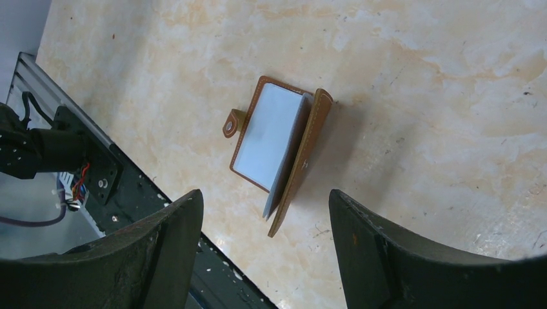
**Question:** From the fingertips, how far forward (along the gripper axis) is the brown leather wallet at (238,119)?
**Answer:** around 12.1 cm

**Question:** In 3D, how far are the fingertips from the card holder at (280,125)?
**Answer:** around 12.5 cm

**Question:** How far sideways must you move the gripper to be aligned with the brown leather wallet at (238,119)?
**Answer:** left: 3.0 cm

